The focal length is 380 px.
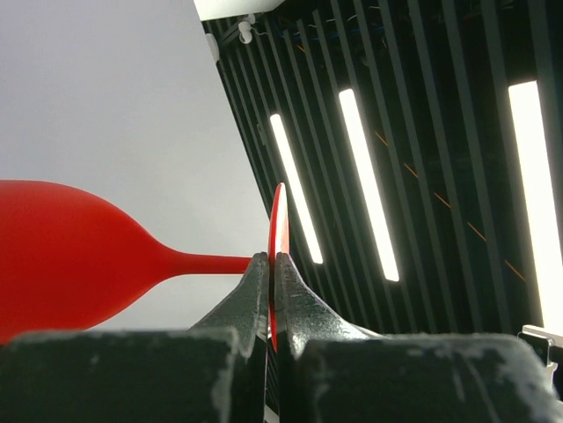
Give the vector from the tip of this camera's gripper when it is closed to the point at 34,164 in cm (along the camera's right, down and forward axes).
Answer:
(-47.6, -11.0, 57.9)

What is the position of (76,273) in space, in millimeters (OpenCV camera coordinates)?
(-80, 24, 148)

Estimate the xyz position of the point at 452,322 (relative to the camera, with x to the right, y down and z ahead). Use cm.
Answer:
(93.9, 61.1, 207.9)

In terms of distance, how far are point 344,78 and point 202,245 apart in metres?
1.511

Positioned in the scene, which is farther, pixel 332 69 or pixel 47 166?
pixel 332 69

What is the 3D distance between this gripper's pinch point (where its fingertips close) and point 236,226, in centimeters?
82.1

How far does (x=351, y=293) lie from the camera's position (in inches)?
107.90

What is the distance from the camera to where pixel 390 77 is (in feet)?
6.039

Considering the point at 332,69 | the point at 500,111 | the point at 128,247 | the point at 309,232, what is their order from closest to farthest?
the point at 128,247 → the point at 500,111 → the point at 332,69 → the point at 309,232

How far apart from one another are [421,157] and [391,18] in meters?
0.635

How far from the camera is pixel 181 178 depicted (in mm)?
884

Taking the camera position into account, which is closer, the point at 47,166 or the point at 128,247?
the point at 128,247

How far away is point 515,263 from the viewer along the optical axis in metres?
1.696

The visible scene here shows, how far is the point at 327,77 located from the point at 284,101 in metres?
0.421

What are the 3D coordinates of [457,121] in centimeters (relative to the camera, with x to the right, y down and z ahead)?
(78.4, -40.1, 168.6)

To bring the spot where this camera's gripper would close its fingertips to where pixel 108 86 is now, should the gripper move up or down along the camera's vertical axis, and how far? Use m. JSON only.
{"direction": "up", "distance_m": 0.281}

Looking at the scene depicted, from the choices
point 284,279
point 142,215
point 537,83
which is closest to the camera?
point 284,279

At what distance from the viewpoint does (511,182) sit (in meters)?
1.523

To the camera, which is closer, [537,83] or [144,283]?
[144,283]

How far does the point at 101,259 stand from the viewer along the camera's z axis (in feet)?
0.493

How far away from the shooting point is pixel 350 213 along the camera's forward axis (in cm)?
243.7

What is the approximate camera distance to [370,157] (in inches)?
81.85

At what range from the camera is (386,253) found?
7.393 ft

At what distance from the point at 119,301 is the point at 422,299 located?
2.297 metres

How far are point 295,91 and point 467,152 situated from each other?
113.6 centimetres

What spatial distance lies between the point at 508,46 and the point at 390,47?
0.512 m

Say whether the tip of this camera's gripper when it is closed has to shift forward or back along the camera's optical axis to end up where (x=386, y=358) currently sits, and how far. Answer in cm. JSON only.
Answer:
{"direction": "back", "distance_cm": 11.7}
